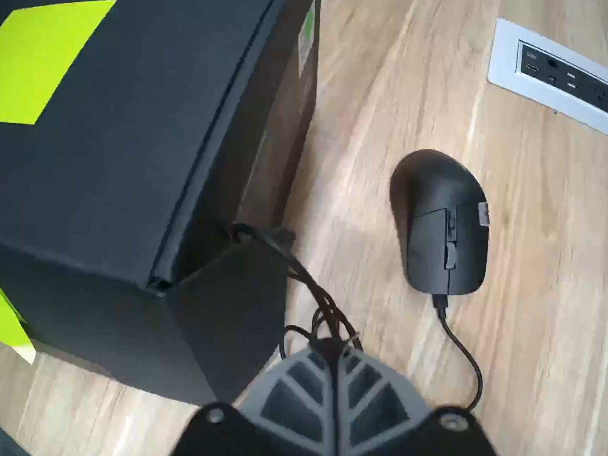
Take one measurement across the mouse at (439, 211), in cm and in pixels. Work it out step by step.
True span: about 11.7 cm
Opposite edges: (428, 149), (456, 294)
Span in pixels = sqrt((456 - 428)^2 + (294 - 149)^2) = 148 px
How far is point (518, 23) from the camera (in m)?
0.369
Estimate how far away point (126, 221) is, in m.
0.103
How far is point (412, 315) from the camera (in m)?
0.255
